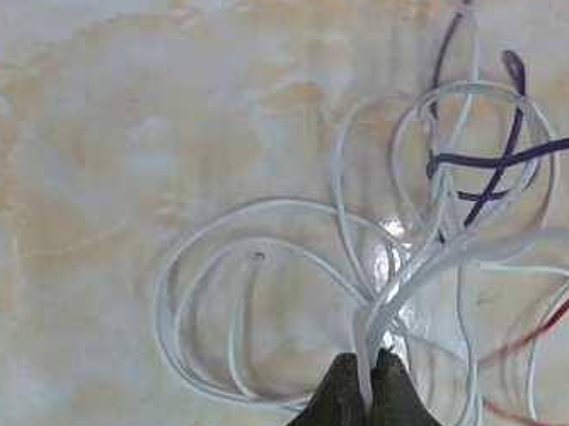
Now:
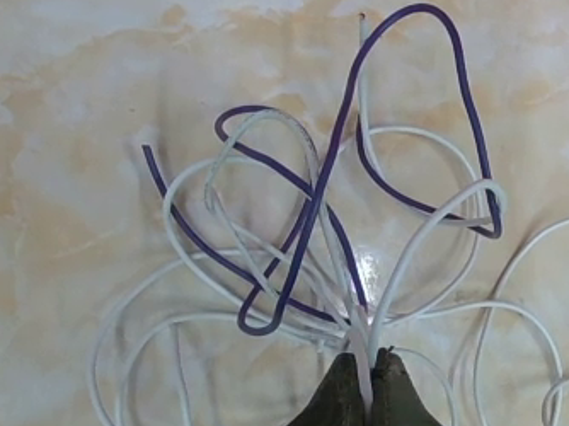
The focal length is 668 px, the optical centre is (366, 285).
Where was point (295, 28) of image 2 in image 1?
[312, 10]
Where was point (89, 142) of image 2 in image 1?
[89, 133]
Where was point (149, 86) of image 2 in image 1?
[153, 73]
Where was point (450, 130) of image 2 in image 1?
[478, 121]
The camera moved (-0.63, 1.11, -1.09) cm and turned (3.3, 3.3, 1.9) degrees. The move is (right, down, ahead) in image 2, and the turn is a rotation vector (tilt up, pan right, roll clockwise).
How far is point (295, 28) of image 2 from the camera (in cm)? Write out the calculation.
In image 1: (312, 10)
Lens distortion: small
Corrected for the turn = (312, 10) rotated by (-3.3, -3.3, -1.9) degrees = (266, 55)
Parallax in x = 266 - 295 = -29 px
Pixels from centre = 266 - 366 = -100 px
Depth = (focal length * move right - pixels from centre * move ahead) / parallax = (668 * (-0.63) - (-100) * (-1.09)) / (-29) = (-420.84 - 109) / (-29) = -529.84 / (-29) = 18.3 cm
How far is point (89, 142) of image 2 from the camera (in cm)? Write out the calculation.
In image 1: (89, 133)
Lens distortion: small
Corrected for the turn = (89, 133) rotated by (-3.3, -3.3, -1.9) degrees = (42, 180)
Parallax in x = 42 - 89 = -47 px
Pixels from centre = 42 - 366 = -324 px
Depth = (focal length * move right - pixels from centre * move ahead) / parallax = (668 * (-0.63) - (-324) * (-1.09)) / (-47) = (-420.84 - 353.16) / (-47) = -774 / (-47) = 16.5 cm
